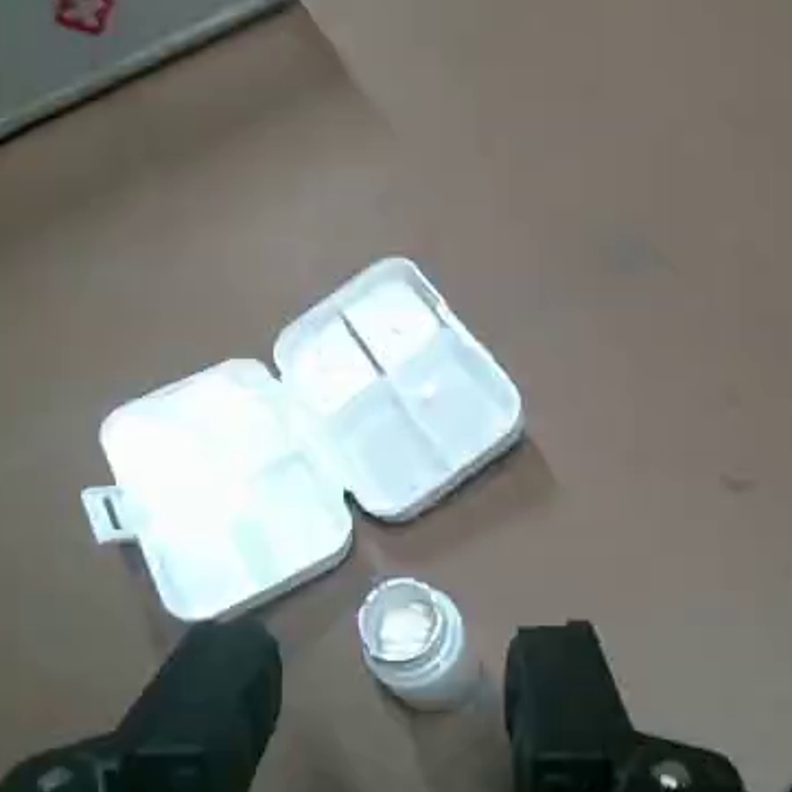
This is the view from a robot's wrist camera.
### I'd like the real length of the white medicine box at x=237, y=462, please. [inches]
6.1in

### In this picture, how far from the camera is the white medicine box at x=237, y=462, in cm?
34.7cm

